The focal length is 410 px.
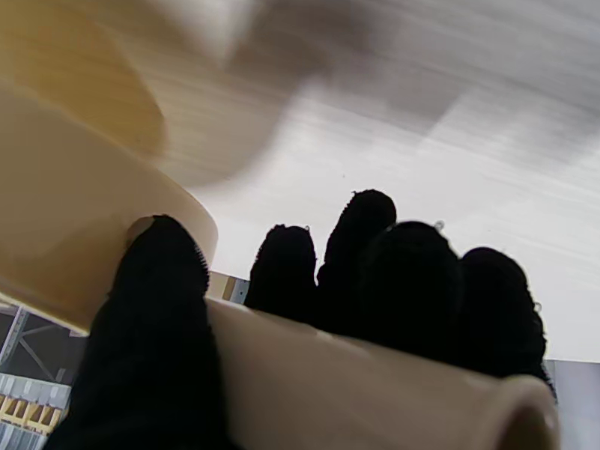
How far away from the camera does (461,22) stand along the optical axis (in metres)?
0.095

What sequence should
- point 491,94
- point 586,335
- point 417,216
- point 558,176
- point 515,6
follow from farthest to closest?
point 586,335 → point 417,216 → point 558,176 → point 491,94 → point 515,6

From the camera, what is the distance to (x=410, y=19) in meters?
0.099

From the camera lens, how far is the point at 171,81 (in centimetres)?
15.8

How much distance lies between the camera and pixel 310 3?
10.4cm

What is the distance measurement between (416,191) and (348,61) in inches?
3.36

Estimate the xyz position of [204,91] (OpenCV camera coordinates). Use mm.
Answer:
(-35, -50, 158)

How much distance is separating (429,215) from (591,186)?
0.256 ft

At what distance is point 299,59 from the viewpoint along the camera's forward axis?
125mm

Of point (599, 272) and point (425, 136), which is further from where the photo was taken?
point (599, 272)

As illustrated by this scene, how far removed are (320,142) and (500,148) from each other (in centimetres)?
6.9

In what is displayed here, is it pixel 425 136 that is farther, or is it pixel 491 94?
pixel 425 136

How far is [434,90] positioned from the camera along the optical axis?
0.120 meters

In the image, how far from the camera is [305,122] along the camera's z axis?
0.158 meters

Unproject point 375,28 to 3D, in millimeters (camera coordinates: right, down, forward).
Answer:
(20, -50, 105)

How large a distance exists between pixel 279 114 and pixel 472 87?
7.3 centimetres

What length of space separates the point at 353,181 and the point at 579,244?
0.116m

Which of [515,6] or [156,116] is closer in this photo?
[515,6]

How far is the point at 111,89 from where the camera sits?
178 mm

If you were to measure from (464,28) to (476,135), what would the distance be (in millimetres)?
45

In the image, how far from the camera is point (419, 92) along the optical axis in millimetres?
122

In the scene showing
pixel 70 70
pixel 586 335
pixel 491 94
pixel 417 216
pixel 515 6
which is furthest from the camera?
pixel 586 335

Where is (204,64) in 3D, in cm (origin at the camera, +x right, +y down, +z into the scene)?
(-3.2, -5.4, 14.2)
